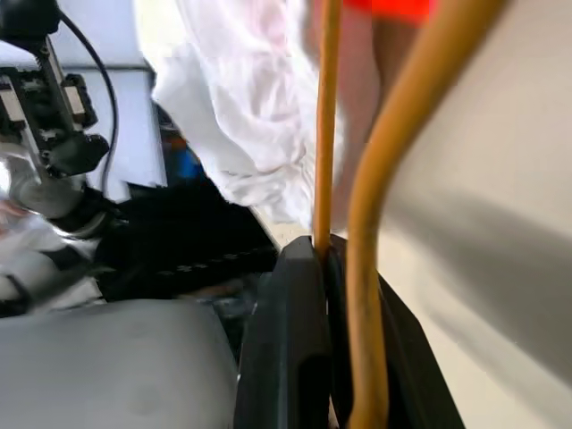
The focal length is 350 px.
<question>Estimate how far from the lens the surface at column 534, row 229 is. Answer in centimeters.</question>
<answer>8.6 cm.</answer>
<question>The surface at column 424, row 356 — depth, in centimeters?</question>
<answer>6.2 cm.</answer>
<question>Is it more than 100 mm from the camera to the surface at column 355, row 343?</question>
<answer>Nope.</answer>
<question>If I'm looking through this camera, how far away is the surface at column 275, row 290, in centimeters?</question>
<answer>6.9 cm.</answer>
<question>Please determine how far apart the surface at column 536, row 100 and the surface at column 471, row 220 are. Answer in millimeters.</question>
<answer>35 mm.</answer>
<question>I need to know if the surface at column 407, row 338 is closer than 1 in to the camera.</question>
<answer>Nope.</answer>
